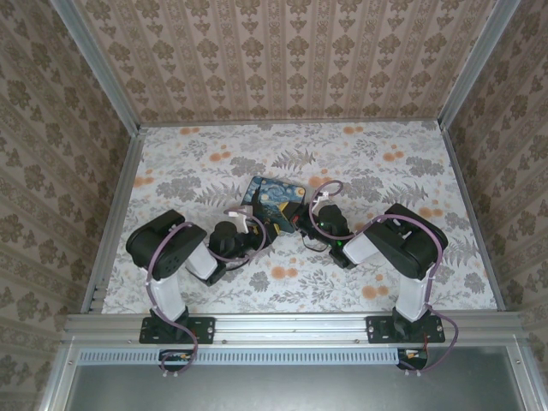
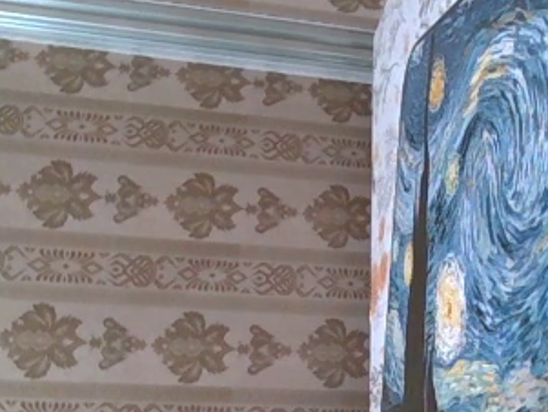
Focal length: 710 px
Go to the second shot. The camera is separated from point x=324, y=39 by 77.3cm.
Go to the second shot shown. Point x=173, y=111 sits 76.8cm from the camera.
